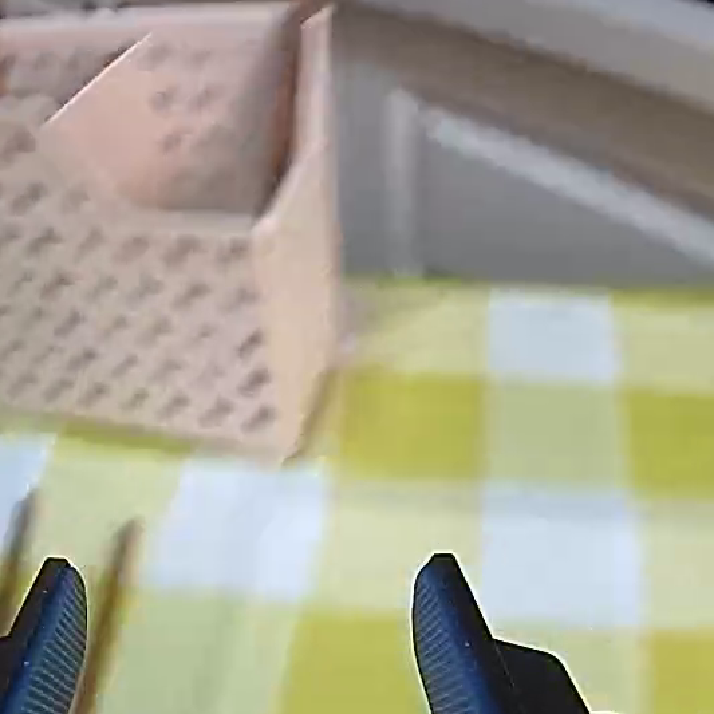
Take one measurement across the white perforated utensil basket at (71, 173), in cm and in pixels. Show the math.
Real size ≈ 15.8 cm
Edge pixels: (83, 15), (101, 419)
Size in the image = √((101 − 83)² + (419 − 15)²) = 404 px
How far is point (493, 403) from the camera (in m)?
0.32
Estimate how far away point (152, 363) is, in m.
0.29
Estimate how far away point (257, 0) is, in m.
0.68
